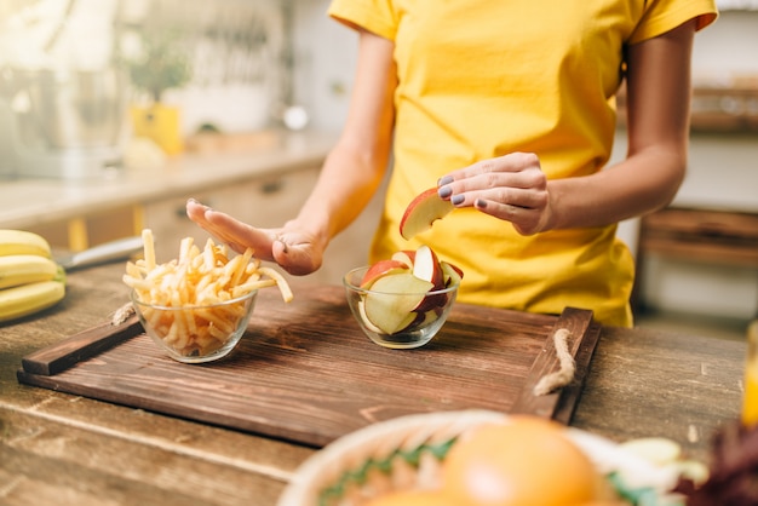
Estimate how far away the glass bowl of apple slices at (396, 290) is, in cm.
87.7
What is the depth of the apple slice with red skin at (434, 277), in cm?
88.6
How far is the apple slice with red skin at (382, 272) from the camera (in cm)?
91.3
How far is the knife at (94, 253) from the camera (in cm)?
134.4
